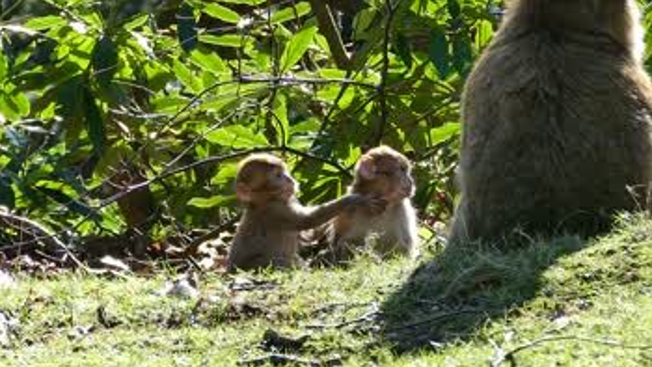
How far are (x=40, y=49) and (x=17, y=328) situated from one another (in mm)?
6860

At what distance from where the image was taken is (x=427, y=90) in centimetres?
2207

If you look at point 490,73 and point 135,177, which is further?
point 135,177

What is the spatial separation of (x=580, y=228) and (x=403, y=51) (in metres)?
5.24

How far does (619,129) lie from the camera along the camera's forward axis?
15948 millimetres

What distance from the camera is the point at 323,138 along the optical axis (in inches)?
878

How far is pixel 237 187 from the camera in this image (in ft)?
63.3

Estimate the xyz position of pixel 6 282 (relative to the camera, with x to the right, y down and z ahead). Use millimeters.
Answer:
(-1456, 450, 18140)

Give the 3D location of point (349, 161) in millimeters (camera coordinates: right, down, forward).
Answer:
(130, -125, 22207)

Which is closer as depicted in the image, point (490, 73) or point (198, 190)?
point (490, 73)

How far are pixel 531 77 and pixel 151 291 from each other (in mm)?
1772

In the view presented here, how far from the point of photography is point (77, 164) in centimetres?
2356

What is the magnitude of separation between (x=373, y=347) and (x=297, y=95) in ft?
29.4

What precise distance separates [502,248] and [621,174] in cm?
59

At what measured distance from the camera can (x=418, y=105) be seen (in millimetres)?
22164

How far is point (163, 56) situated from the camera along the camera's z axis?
73.2 feet

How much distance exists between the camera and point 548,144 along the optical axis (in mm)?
15819

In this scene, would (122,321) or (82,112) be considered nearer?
(122,321)

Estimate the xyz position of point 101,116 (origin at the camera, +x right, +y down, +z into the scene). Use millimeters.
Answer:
(-1198, -358, 21248)

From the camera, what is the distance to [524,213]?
52.3 feet

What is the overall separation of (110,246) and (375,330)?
10.3 meters
